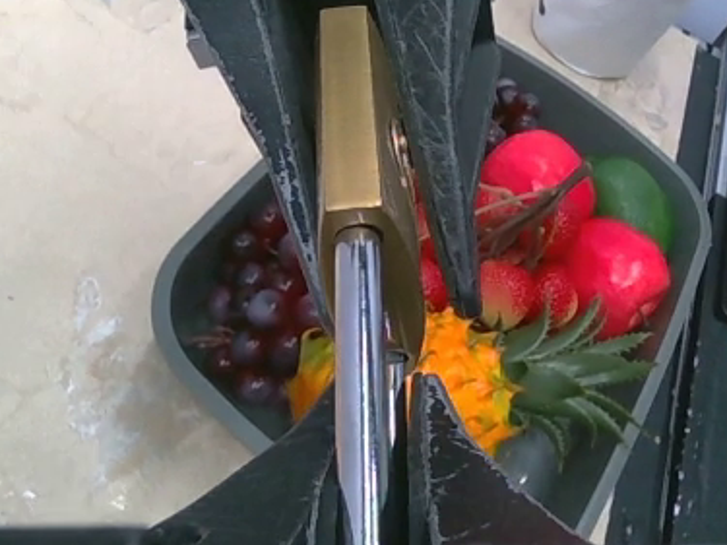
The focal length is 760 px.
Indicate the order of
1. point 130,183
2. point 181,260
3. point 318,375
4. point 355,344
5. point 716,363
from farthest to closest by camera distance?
1. point 716,363
2. point 130,183
3. point 181,260
4. point 318,375
5. point 355,344

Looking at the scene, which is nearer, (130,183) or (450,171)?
(450,171)

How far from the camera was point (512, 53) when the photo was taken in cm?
54.5

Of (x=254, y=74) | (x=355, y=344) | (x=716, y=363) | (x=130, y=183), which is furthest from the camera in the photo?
(x=716, y=363)

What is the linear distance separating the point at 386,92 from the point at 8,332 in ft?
1.12

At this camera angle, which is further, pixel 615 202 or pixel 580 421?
pixel 615 202

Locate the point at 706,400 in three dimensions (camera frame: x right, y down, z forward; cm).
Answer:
(23.7, 8.8, 50.3)

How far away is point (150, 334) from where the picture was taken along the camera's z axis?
1.404 feet

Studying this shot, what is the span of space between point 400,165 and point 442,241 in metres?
0.02

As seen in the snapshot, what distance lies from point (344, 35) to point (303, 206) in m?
0.03

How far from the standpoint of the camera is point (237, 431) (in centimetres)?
34.8

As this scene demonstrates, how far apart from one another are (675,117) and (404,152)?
1.991 feet

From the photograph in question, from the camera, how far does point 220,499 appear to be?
0.284 feet

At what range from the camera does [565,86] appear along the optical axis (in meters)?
0.54

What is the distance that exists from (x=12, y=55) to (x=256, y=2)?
42.4 centimetres

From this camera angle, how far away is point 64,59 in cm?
50.6

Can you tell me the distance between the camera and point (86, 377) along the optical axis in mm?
407

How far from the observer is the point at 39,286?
0.42 metres

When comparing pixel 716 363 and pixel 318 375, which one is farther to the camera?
pixel 716 363

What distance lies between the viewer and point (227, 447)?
0.41 meters

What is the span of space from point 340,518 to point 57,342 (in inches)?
13.86

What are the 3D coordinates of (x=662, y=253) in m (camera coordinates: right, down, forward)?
(0.205, -0.013, 0.503)

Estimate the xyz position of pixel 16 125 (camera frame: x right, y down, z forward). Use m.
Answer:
(-0.209, -0.089, 0.472)
